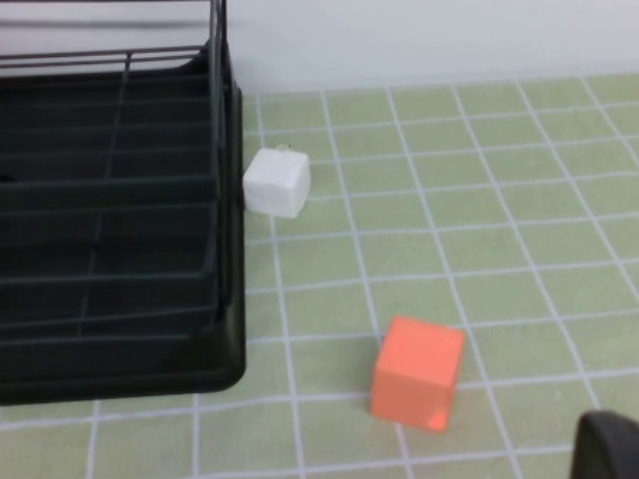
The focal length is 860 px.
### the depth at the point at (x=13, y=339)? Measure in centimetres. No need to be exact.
Close to 42 centimetres.

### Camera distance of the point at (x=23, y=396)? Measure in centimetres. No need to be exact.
It's 43 centimetres away.

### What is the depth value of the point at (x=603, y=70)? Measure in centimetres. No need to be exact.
Somewhere near 70 centimetres.

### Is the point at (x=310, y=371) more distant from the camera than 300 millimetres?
Yes.

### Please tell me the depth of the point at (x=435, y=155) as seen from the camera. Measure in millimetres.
The depth is 592 millimetres.

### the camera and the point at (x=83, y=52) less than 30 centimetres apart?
No.

